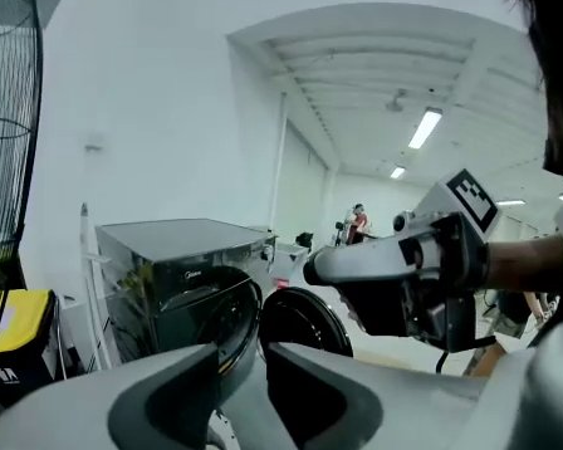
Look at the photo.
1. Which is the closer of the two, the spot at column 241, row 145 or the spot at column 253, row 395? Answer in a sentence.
Comparing the spot at column 241, row 145 with the spot at column 253, row 395, the nearer to the camera is the spot at column 253, row 395.
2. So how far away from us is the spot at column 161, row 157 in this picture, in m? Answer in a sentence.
The estimated depth of the spot at column 161, row 157 from the camera is 0.98 metres.
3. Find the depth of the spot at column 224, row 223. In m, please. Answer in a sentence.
The distance from the camera to the spot at column 224, row 223 is 0.95 metres.
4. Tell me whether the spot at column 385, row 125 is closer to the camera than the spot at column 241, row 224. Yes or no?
no
